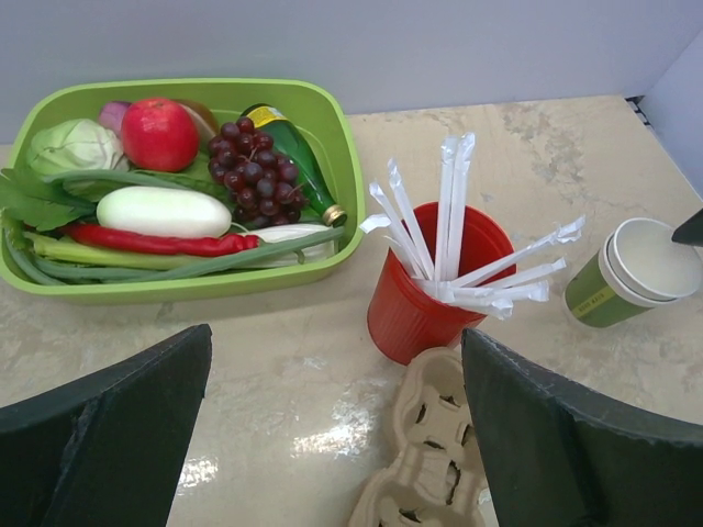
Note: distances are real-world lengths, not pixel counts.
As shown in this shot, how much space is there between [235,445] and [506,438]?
35.9 centimetres

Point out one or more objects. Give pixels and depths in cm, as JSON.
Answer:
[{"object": "cup", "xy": [637, 275], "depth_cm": 42.0}]

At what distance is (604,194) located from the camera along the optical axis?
24.37 inches

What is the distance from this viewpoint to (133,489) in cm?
9.6

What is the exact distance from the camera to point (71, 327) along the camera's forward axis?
1.438 feet

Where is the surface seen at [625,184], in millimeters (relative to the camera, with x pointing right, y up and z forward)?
(400, 123, 635)

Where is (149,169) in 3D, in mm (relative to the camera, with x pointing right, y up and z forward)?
(-226, 105, 460)

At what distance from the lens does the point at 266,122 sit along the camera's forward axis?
0.514 meters

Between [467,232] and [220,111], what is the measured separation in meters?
0.358

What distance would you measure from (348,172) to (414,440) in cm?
29.4

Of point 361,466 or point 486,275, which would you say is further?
point 361,466

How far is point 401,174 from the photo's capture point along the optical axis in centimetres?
59.2

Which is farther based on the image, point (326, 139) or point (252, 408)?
point (326, 139)

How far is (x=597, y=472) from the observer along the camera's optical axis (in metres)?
0.067

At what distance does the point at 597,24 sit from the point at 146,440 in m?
0.748

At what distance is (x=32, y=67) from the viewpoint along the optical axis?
47.4 centimetres

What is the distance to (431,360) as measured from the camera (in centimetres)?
38.3

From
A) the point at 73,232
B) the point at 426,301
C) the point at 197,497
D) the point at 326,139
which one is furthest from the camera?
the point at 326,139
